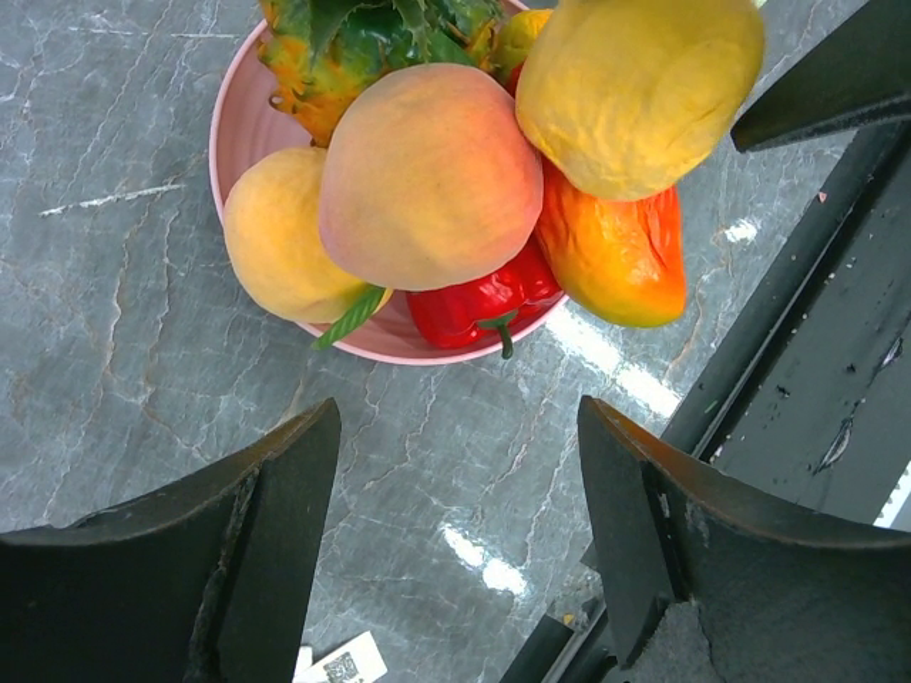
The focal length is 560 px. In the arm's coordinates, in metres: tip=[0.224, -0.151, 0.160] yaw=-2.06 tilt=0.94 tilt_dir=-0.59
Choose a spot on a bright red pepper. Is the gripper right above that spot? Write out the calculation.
Bright red pepper: pixel (453, 316)
Going straight down, the gripper lands at: (421, 392)
Error right in the image ≈ 0.009 m
Error up in the image ≈ 0.034 m
Image right, in the arm's axes = (cos(yaw), sin(yaw)) = (cos(-2.06), sin(-2.06)) = (-0.470, -0.883)
Image up, in the arm's axes = (-sin(yaw), cos(yaw)) = (0.883, -0.470)
Move = error right × image right + error up × image up = 0.009 × (-0.470, -0.883) + 0.034 × (0.883, -0.470) = (0.026, -0.024) m
New position = tip + move = (0.224, -0.151) + (0.026, -0.024) = (0.250, -0.175) m
Distance to move = √(0.026² + (-0.024)²) = 0.035 m
Lined up (within 0.02 m)? 0.035 ≥ 0.02, so no
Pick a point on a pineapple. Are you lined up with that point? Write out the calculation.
Pineapple: pixel (375, 43)
Going straight down, the gripper lands at: (421, 392)
Error right in the image ≈ -0.023 m
Error up in the image ≈ 0.125 m
Image right, in the arm's axes = (cos(yaw), sin(yaw)) = (cos(-2.06), sin(-2.06)) = (-0.470, -0.883)
Image up, in the arm's axes = (-sin(yaw), cos(yaw)) = (0.883, -0.470)
Move = error right × image right + error up × image up = -0.023 × (-0.470, -0.883) + 0.125 × (0.883, -0.470) = (0.121, -0.038) m
New position = tip + move = (0.224, -0.151) + (0.121, -0.038) = (0.345, -0.189) m
Distance to move = √(0.121² + (-0.038)²) = 0.127 m
Lined up (within 0.02 m)? 0.127 ≥ 0.02, so no
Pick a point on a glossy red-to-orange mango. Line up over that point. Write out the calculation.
Glossy red-to-orange mango: pixel (612, 252)
Going straight down, the gripper lands at: (421, 392)
Error right in the image ≈ 0.062 m
Error up in the image ≈ 0.053 m
Image right, in the arm's axes = (cos(yaw), sin(yaw)) = (cos(-2.06), sin(-2.06)) = (-0.470, -0.883)
Image up, in the arm's axes = (-sin(yaw), cos(yaw)) = (0.883, -0.470)
Move = error right × image right + error up × image up = 0.062 × (-0.470, -0.883) + 0.053 × (0.883, -0.470) = (0.018, -0.080) m
New position = tip + move = (0.224, -0.151) + (0.018, -0.080) = (0.242, -0.231) m
Distance to move = √(0.018² + (-0.080)²) = 0.082 m
Lined up to begin with (within 0.02 m)? 0.082 ≥ 0.02, so no
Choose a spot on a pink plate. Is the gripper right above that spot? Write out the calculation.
Pink plate: pixel (248, 131)
Going straight down, the gripper lands at: (421, 392)
Error right in the image ≈ -0.087 m
Error up in the image ≈ 0.129 m
Image right, in the arm's axes = (cos(yaw), sin(yaw)) = (cos(-2.06), sin(-2.06)) = (-0.470, -0.883)
Image up, in the arm's axes = (-sin(yaw), cos(yaw)) = (0.883, -0.470)
Move = error right × image right + error up × image up = -0.087 × (-0.470, -0.883) + 0.129 × (0.883, -0.470) = (0.155, 0.016) m
New position = tip + move = (0.224, -0.151) + (0.155, 0.016) = (0.379, -0.135) m
Distance to move = √(0.155² + 0.016²) = 0.156 m
Lined up (within 0.02 m)? 0.156 ≥ 0.02, so no
